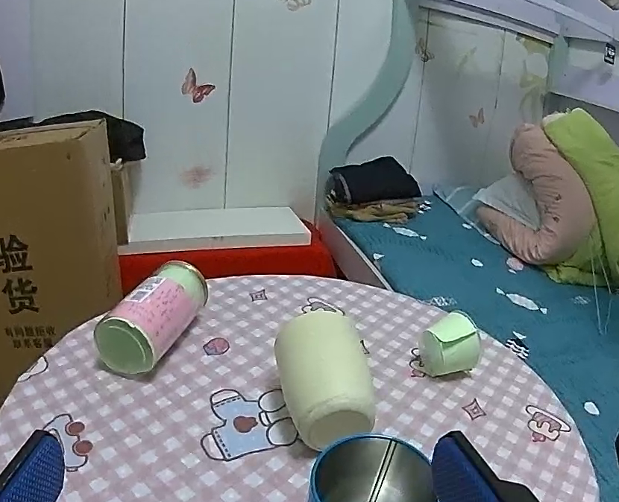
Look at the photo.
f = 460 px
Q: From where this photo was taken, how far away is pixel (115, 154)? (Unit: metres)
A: 1.41
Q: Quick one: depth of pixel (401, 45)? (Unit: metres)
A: 1.74
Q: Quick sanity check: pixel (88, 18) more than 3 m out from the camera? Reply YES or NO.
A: NO
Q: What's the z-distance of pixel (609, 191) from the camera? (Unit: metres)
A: 1.35
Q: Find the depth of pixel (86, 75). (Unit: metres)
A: 1.48
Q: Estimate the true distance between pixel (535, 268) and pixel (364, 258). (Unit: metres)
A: 0.62
